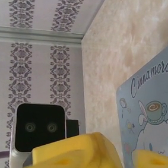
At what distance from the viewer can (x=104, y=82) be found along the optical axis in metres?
0.587

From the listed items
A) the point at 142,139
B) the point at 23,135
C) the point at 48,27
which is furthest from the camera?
the point at 48,27

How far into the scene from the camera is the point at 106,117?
1.880 ft

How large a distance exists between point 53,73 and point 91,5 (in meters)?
0.280

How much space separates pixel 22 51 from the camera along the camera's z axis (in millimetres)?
833

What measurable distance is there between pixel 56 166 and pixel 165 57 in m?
0.158

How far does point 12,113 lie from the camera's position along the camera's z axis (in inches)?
30.46

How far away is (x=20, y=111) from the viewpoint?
8.01 inches

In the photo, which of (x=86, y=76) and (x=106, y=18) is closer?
(x=106, y=18)

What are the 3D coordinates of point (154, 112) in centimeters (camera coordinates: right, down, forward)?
(6.8, 2.8, 22.3)

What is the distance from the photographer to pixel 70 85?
0.845 metres

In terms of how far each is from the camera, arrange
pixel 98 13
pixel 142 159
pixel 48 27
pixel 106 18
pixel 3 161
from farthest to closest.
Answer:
pixel 48 27, pixel 3 161, pixel 98 13, pixel 106 18, pixel 142 159

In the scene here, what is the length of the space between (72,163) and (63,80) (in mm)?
767

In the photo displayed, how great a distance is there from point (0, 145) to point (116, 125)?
0.408 m

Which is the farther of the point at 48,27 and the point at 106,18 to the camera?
the point at 48,27

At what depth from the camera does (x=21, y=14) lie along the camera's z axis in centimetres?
74.0

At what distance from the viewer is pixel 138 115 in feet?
0.839

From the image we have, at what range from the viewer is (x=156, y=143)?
22.0 centimetres

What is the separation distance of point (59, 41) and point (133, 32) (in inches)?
18.63

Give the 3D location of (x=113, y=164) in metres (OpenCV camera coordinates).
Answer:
(0.014, 0.039, 0.113)

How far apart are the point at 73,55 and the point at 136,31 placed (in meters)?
0.474

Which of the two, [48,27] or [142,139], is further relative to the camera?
[48,27]

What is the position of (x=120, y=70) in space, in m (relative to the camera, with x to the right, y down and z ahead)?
(0.078, -0.029, 0.495)
